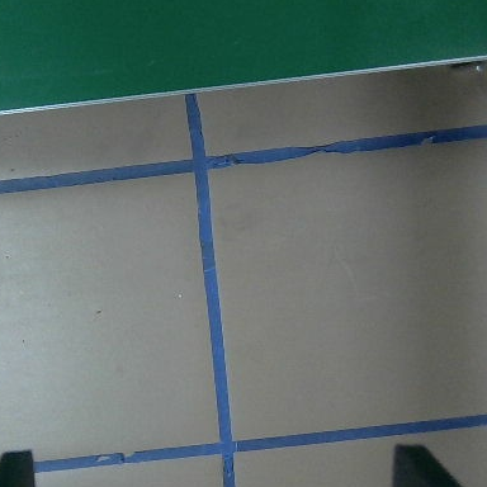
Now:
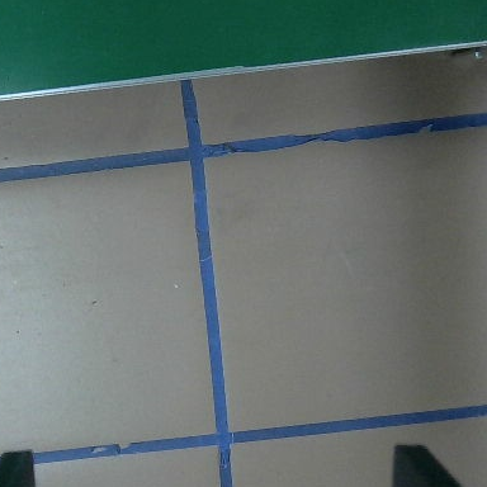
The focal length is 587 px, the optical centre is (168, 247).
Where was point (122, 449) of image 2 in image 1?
[126, 458]
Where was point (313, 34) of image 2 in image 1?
[316, 49]
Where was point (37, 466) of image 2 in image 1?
[41, 473]
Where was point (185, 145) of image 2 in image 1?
[189, 156]
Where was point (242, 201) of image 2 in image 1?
[246, 212]
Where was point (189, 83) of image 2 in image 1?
[193, 96]
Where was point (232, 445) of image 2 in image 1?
[236, 454]
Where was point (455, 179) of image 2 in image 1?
[457, 190]
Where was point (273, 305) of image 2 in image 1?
[276, 314]
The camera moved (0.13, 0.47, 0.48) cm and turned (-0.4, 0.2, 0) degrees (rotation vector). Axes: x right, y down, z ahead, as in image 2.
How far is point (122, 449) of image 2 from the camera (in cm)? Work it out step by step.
In image 1: (126, 458)
Lens distortion: small
Corrected for the turn = (126, 458) rotated by (0.4, -0.2, 0) degrees = (124, 453)
Shift in y = 453 − 449 = 4 px, too small to triangulate
Depth ≈ 49.9 cm
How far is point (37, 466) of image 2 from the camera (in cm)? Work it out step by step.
In image 1: (41, 473)
Lens distortion: small
Corrected for the turn = (41, 473) rotated by (0.4, -0.2, 0) degrees = (39, 468)
Shift in x = 39 − 37 = 2 px, too small to triangulate
Depth ≈ 50.1 cm
